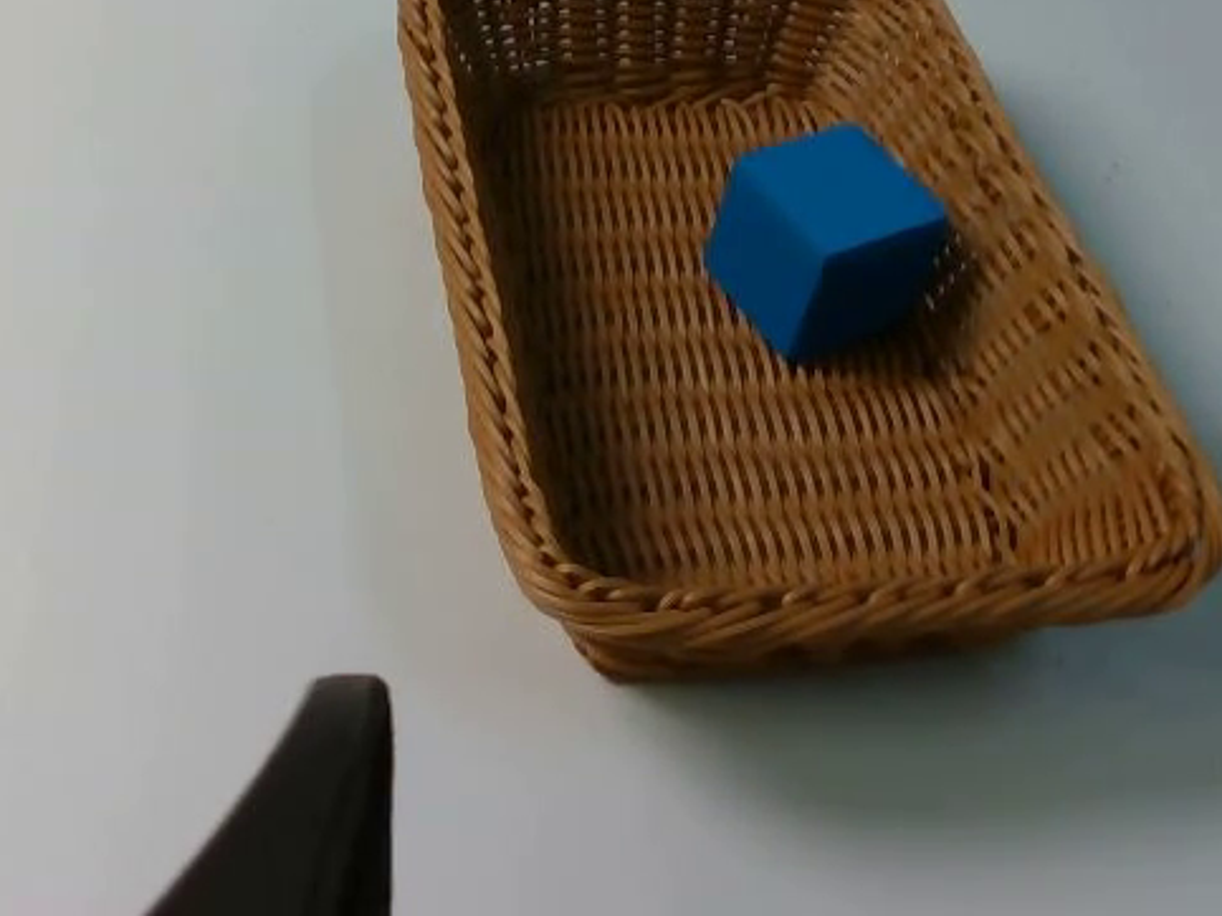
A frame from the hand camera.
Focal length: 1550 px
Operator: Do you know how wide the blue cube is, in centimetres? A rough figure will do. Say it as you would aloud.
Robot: eight centimetres
